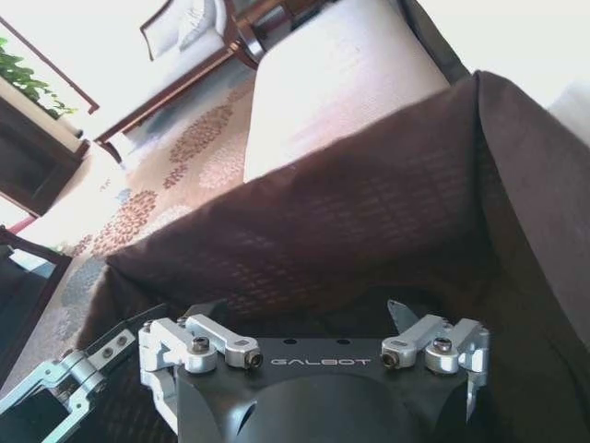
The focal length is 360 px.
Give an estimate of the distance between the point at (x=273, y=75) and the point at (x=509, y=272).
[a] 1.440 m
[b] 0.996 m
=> [b]
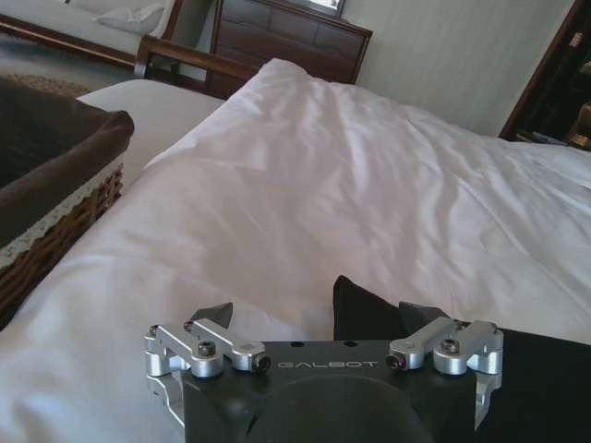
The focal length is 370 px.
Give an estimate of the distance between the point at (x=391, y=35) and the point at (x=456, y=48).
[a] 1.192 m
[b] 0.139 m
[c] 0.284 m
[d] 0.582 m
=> [d]
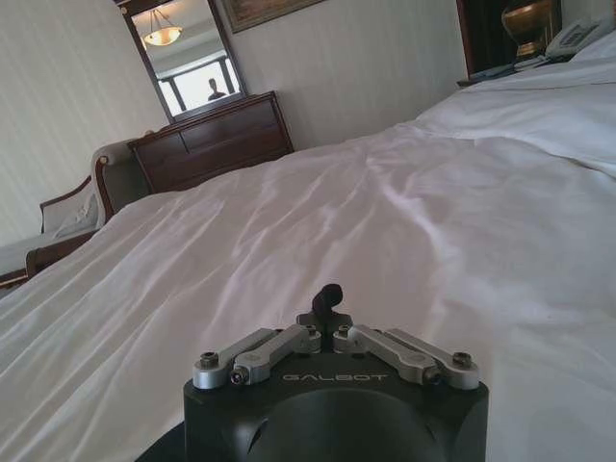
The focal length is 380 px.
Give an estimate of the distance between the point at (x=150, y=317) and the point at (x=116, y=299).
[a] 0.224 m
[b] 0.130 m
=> [b]
